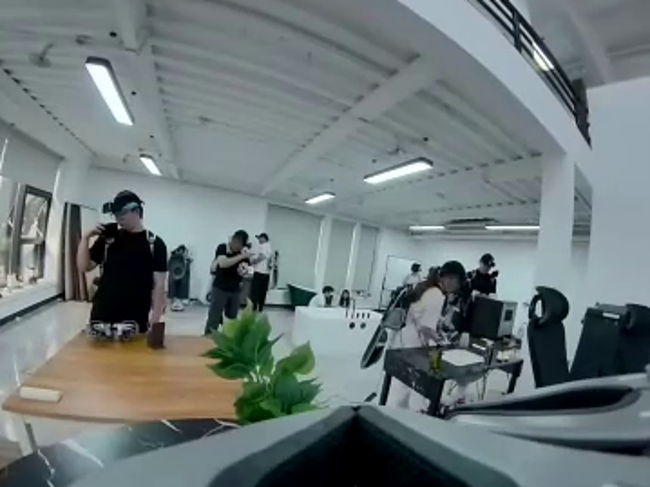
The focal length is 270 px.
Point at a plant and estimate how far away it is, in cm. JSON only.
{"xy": [259, 366], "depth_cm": 47.1}
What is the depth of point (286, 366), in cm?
48.0
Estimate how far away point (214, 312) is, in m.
3.19
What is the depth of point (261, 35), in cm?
147.1
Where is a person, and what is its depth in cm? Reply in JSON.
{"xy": [122, 274], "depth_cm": 149.2}
